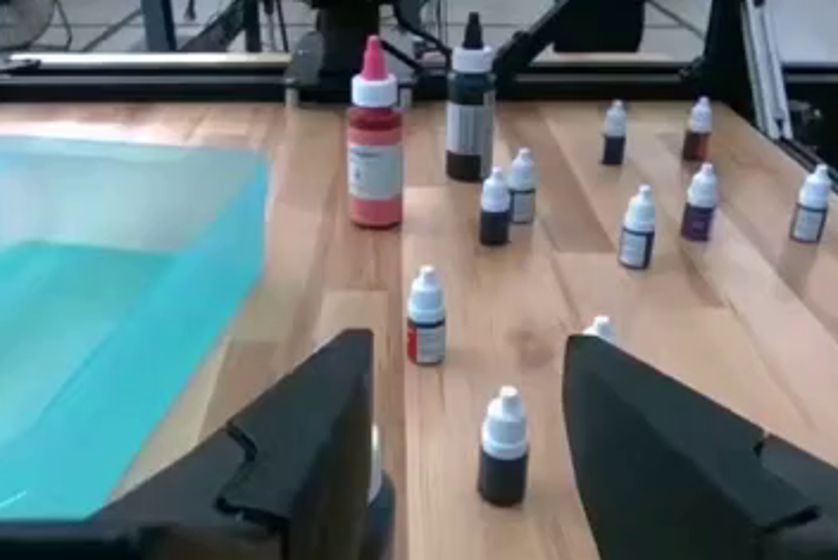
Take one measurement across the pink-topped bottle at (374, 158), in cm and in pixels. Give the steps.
Actual size ≈ 11.9 cm
Opposite edges: (374, 36), (374, 227)
Size in pixels = 227 - 36 = 191 px
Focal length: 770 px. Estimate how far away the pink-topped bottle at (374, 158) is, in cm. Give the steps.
Distance = focal length · actual size / size in pixels = 770 · 11.9 / 191 = 48.0 cm
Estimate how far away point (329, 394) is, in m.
0.083
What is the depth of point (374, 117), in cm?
46.6
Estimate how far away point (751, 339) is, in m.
0.391
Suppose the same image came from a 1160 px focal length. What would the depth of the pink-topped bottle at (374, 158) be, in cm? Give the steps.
Distance = focal length · actual size / size in pixels = 1160 · 11.9 / 191 = 72.3 cm
